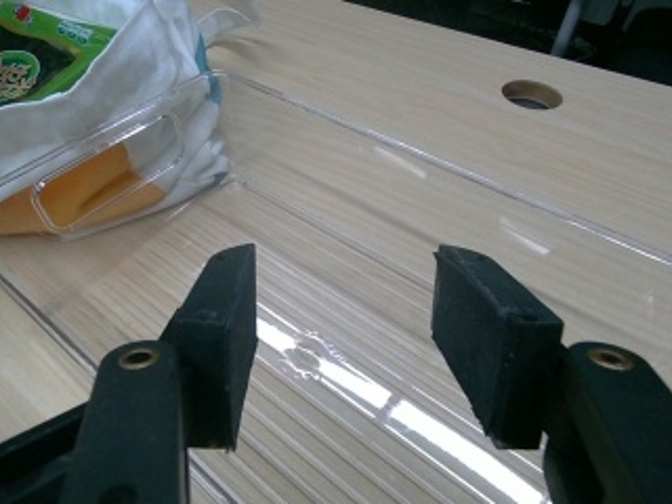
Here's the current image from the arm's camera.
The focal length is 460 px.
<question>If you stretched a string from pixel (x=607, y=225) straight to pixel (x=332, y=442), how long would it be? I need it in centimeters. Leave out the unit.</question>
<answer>22</answer>
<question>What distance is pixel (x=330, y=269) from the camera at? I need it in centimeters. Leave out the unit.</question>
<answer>26</answer>
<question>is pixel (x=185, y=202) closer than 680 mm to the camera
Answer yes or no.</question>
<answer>Yes</answer>
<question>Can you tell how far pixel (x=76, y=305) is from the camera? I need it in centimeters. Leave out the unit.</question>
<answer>24</answer>
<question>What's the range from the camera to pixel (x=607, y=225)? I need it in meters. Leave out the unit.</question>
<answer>0.29</answer>
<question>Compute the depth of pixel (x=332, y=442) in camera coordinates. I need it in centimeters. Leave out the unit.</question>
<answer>19</answer>
